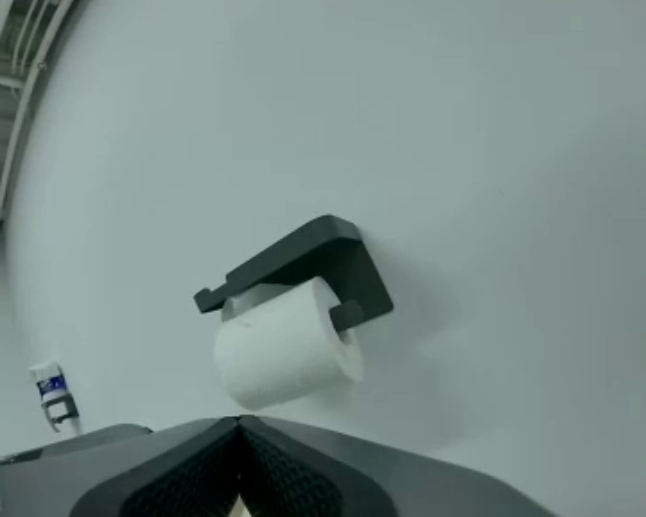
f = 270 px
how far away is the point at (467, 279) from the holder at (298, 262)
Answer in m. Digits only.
0.156
